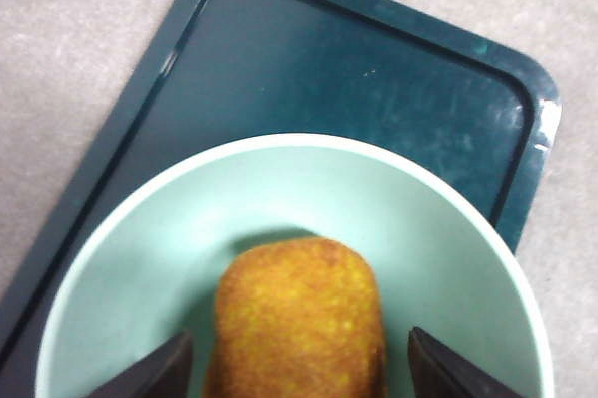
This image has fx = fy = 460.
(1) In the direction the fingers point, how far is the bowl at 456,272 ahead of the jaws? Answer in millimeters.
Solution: 12 mm.
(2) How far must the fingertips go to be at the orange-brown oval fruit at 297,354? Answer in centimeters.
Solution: 0.5 cm.
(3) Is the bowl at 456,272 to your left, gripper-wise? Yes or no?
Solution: No.
